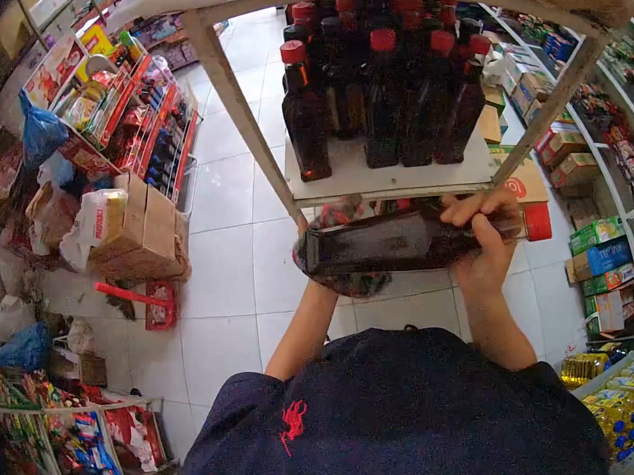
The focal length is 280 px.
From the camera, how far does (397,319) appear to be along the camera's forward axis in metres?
1.241

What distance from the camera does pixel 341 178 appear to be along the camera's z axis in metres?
0.514

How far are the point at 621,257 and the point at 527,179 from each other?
3.185 ft

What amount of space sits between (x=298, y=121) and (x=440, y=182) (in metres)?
0.298

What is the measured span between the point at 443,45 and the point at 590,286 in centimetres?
152.6

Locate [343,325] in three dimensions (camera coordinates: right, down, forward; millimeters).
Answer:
(113, 404, 1225)

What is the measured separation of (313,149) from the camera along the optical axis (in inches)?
17.75

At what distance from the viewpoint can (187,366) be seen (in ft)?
4.266

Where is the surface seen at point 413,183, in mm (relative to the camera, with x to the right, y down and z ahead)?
(183, -105, 499)

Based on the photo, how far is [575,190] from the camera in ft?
3.487

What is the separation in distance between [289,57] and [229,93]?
0.102 m

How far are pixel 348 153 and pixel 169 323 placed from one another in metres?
1.389

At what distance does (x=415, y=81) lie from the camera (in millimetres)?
332

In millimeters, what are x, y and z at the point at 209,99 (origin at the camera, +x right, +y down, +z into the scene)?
(-998, -1203, 2118)

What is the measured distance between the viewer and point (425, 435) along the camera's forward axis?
0.279m

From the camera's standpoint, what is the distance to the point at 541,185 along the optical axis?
62.3cm

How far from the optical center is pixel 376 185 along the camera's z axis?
1.673 feet
